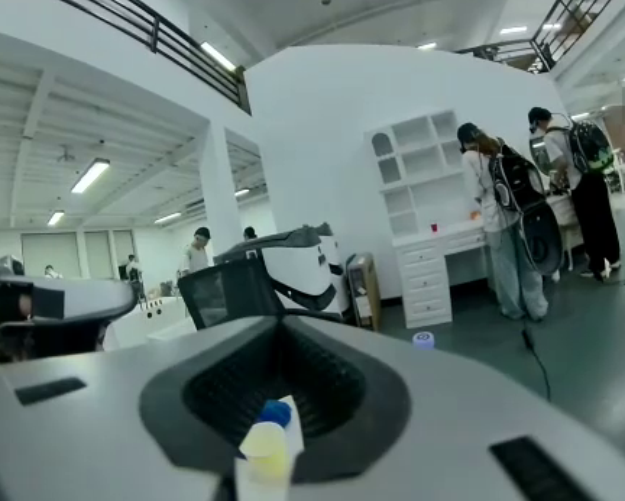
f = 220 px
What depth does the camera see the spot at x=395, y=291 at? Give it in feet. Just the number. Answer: 7.8
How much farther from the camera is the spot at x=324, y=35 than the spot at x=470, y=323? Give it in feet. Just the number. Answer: 7.8
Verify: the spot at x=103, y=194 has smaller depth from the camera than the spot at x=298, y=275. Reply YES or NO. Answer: NO.
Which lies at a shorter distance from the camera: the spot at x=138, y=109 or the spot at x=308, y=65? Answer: spot at x=138, y=109
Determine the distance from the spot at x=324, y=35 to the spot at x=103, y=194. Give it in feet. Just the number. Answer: 21.2
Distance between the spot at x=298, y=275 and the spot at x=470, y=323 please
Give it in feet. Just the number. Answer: 4.9
